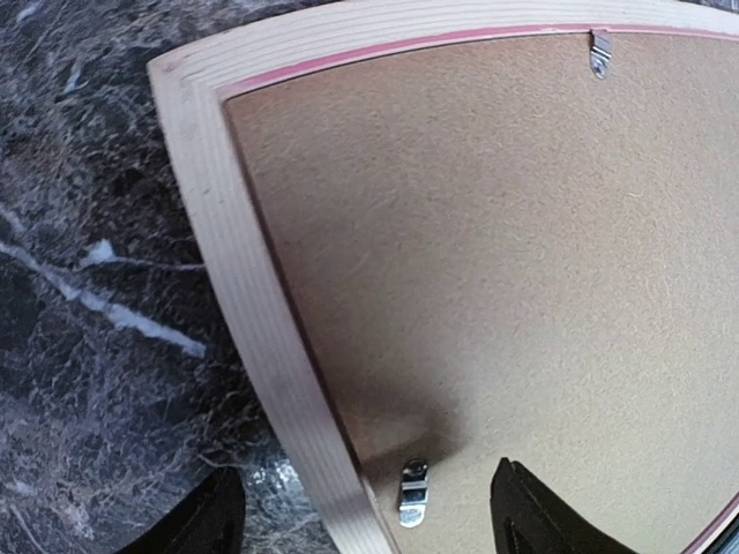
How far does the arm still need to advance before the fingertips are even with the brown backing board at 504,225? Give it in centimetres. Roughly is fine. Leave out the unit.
4
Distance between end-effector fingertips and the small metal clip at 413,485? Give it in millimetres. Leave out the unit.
21
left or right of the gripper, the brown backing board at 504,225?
right
